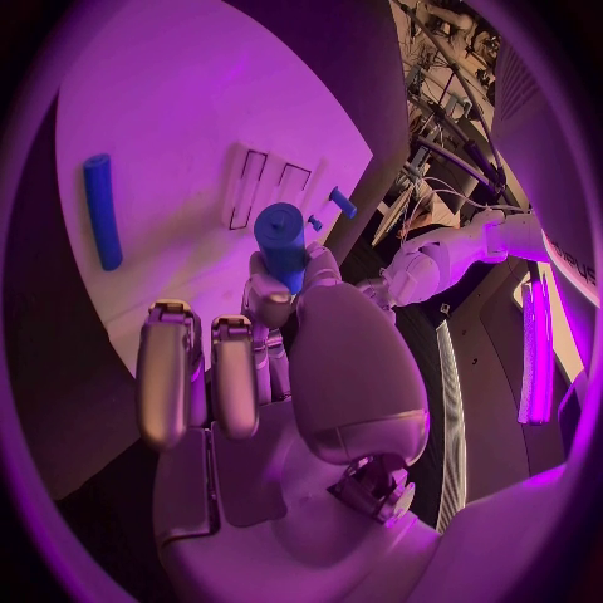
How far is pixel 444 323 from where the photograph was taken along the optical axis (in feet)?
7.49

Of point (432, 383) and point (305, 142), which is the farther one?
point (432, 383)

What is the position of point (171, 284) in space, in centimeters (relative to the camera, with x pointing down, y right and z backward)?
(-1.2, -11.1, -12.4)

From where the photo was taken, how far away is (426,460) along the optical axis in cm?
94.2

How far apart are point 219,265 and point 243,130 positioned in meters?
0.11

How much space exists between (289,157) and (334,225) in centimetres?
24.5

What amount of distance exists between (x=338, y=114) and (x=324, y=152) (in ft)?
0.13

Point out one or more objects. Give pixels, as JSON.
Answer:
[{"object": "block", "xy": [282, 239]}]

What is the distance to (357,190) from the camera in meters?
0.33

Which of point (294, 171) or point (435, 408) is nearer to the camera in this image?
point (294, 171)

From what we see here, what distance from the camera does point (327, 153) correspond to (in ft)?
0.57

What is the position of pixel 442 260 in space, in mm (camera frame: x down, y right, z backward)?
(-72, 323, -286)

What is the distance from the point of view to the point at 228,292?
203 mm

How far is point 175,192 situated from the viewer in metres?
0.08

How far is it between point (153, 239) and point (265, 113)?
0.11 metres

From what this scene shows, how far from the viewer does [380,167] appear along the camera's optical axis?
336mm

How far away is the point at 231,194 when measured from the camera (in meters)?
0.12

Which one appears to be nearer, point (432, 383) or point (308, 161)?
point (308, 161)
